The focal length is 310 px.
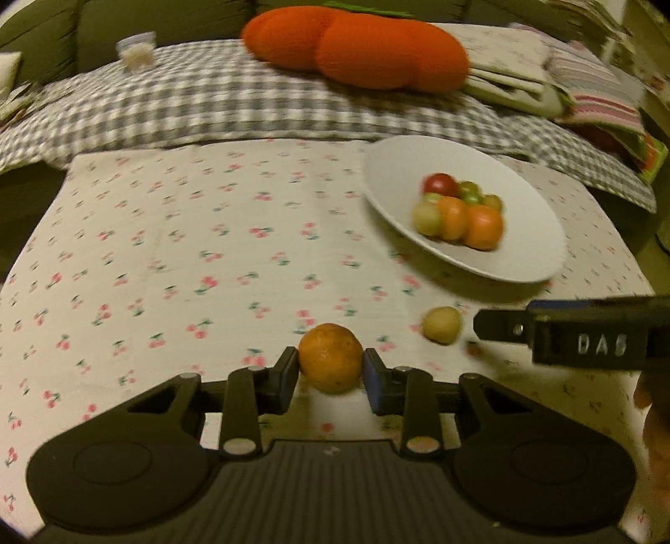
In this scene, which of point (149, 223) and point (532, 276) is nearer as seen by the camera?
point (532, 276)

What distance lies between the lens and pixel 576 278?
0.264 m

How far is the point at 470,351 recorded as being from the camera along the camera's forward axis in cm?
20.3

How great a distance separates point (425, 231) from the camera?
220mm

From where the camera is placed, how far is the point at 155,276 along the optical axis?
0.703 ft

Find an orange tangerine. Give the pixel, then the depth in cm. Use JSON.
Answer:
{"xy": [330, 363], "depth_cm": 14.7}

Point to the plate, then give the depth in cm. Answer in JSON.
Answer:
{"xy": [393, 167], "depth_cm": 29.1}

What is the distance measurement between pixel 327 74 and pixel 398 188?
190 millimetres

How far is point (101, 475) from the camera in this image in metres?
0.040

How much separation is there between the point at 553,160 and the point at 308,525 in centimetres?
57.5

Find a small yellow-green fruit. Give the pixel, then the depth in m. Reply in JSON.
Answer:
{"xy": [441, 324], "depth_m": 0.192}

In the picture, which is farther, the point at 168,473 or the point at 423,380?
the point at 423,380

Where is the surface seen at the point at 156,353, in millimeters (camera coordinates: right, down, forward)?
(-114, 47, 177)

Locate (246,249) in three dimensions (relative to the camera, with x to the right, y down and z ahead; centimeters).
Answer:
(-6.7, -2.6, 24.0)

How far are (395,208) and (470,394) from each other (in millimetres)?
194

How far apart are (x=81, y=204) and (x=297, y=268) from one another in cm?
26.8

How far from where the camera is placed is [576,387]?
0.185m

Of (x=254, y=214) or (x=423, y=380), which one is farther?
(x=254, y=214)

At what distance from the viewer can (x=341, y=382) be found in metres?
0.148

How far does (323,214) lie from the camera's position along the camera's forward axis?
26.8 cm
